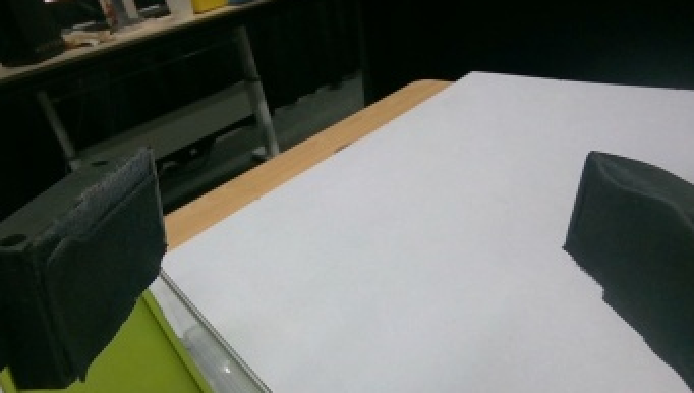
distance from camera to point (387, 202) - 40.4 cm
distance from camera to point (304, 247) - 36.6 cm
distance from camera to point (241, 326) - 30.1 cm
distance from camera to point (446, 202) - 38.9 cm
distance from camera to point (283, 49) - 236.2 cm
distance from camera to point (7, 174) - 139.6 cm
